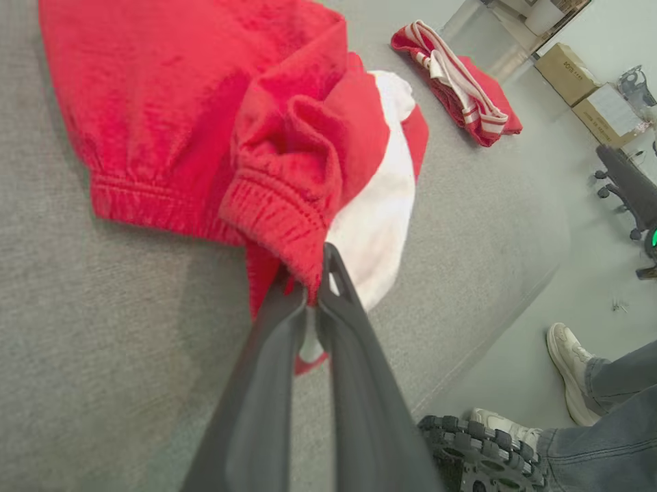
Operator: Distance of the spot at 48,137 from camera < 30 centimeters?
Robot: yes
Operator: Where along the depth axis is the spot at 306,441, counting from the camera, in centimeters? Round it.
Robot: 16 centimeters or so.
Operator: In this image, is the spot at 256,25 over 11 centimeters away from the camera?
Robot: yes
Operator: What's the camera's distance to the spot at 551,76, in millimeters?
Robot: The spot at 551,76 sits about 3345 millimeters away.
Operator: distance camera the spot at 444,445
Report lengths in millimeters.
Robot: Around 467 millimeters.
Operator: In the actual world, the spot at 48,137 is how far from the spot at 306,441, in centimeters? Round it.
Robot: Somewhere around 18 centimeters.
